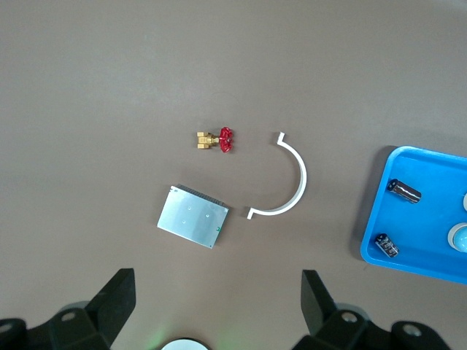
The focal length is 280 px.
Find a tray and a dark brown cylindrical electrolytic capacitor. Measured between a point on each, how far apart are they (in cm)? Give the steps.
Tray: pixel (419, 226), depth: about 62.2 cm
Dark brown cylindrical electrolytic capacitor: pixel (396, 186), depth: about 58.6 cm
Offset across the image: about 11.5 cm
Depth offset = 62.2 - 58.6 = 3.6 cm
Total distance = sqrt(offset across the image^2 + depth offset^2) = sqrt(11.5^2 + 3.6^2) = 12.1 cm
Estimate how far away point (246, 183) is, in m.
0.625
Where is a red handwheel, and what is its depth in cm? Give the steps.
Location: (226, 138)
Opposite edges: (226, 127), (226, 152)
Size in pixels = 152 - 127 = 25 px
Physical size: about 5.0 cm
Depth = focal length * physical size / size in pixels = 280 * 5.0 / 25 = 56.0 cm
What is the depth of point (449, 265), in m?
0.625
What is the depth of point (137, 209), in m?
0.646
